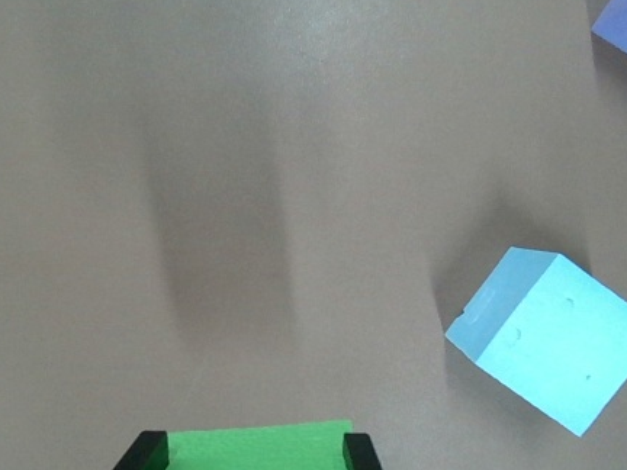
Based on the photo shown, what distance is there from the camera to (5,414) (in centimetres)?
31.3

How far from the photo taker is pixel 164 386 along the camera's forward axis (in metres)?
0.313

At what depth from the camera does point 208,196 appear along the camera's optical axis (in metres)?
0.309

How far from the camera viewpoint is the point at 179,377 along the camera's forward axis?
12.31 inches

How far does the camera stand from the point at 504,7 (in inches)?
12.07

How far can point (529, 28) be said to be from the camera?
307 millimetres

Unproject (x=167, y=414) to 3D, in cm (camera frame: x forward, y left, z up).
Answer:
(31.3, 8.4, -10.3)

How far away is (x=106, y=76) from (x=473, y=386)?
0.265 m

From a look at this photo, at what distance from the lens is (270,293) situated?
0.311 meters

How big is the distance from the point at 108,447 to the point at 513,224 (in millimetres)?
261

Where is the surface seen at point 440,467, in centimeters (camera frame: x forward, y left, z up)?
(31.5, -7.2, -13.3)

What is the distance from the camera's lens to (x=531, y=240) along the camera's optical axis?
0.311m

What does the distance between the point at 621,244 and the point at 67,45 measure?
320 mm

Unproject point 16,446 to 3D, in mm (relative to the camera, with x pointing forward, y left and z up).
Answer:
(314, 174, -124)

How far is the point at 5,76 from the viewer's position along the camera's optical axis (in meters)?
0.307

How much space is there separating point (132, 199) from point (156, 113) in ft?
0.159

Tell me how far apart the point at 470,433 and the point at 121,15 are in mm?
301

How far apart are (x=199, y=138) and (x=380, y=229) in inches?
4.36
